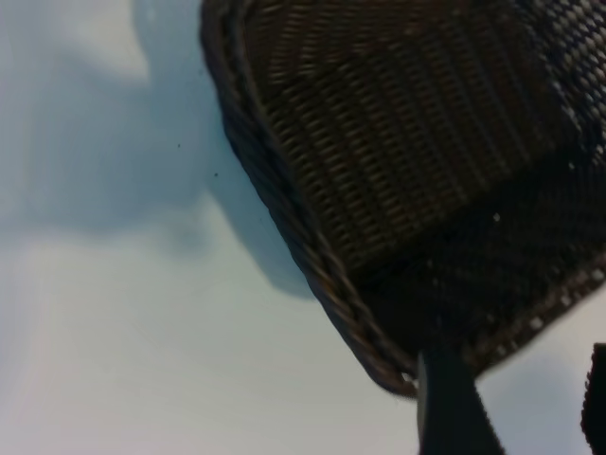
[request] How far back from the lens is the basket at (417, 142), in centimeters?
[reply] 33.6 centimeters.
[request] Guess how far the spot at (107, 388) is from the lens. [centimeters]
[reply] 25.0 centimeters.
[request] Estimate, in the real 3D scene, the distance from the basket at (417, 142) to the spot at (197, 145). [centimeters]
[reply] 14.8 centimeters.
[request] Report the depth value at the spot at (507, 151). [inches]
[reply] 14.2 inches.
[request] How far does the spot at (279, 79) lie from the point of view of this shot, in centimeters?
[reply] 30.2 centimeters.
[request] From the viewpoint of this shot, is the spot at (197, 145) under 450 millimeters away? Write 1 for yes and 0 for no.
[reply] 1
